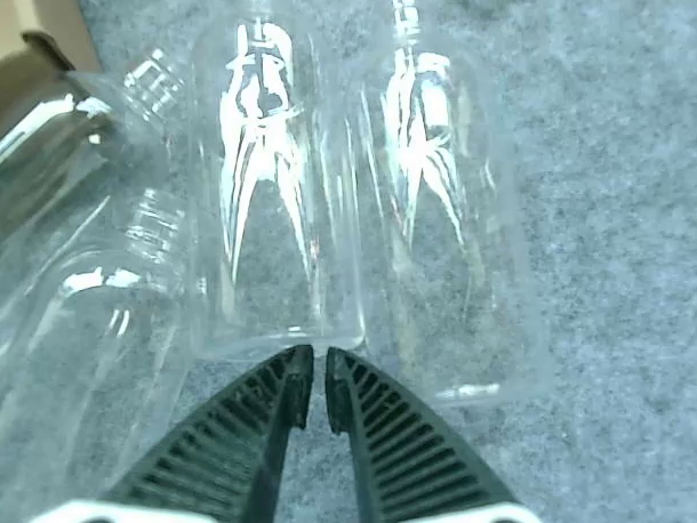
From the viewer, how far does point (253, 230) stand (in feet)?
0.515

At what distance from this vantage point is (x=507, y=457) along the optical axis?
13.4cm

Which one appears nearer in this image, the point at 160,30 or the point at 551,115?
the point at 551,115

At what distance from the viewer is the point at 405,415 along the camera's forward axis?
101 millimetres

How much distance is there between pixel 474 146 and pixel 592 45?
5.0 centimetres

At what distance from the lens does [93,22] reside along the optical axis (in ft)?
0.603

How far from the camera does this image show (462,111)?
160mm

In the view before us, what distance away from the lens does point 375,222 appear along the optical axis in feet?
0.505

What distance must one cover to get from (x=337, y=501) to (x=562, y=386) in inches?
2.65

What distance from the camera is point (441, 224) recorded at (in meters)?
0.152

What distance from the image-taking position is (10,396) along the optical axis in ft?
0.502

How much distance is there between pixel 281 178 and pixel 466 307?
0.224 ft

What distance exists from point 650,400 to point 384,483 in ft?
0.291

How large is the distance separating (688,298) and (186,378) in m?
0.141

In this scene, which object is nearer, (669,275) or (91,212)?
(669,275)

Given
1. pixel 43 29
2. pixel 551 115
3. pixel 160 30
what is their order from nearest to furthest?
1. pixel 43 29
2. pixel 551 115
3. pixel 160 30

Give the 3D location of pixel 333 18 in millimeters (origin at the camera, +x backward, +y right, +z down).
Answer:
(-173, -5, -81)

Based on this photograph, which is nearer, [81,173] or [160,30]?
[81,173]

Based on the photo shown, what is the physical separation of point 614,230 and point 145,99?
15.2cm

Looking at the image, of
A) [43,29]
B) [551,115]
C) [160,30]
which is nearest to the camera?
[43,29]

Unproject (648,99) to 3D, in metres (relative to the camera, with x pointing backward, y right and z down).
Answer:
(-0.155, 0.090, -0.049)

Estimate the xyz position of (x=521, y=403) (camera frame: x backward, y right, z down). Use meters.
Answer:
(-0.137, 0.046, 0.038)

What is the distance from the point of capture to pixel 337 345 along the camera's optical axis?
147 mm
